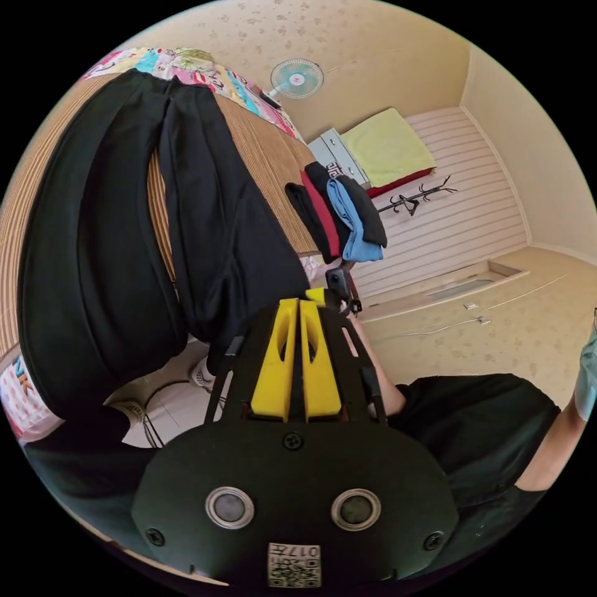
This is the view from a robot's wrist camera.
Give me the depth of pixel (x=166, y=254). (Unit: centimeters) Roughly is fine. Answer in a sentence.
Pixel (x=166, y=254) appears at a camera distance of 20cm.
farther from camera: pixel (x=222, y=451) or the bed near (x=260, y=148)? Answer in a sentence.
Between pixel (x=222, y=451) and the bed near (x=260, y=148), the greater distance from the camera belongs to the bed near (x=260, y=148).
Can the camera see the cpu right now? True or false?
False
